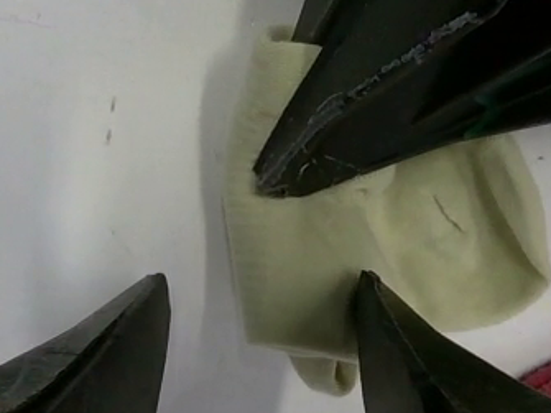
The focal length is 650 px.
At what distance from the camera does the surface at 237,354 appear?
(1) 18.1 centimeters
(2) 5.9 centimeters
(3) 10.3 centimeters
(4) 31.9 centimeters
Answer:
(1) 18.1 centimeters
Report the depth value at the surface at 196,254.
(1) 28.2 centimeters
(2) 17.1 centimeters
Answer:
(2) 17.1 centimeters
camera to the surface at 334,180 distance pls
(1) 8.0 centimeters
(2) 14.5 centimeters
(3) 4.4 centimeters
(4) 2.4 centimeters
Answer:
(2) 14.5 centimeters
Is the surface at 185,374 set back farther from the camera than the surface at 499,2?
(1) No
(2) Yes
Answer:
(2) Yes
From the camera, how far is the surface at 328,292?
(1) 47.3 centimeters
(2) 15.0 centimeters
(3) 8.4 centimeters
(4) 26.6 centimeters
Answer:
(2) 15.0 centimeters
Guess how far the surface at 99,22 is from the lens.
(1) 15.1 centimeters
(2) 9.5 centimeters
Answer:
(1) 15.1 centimeters
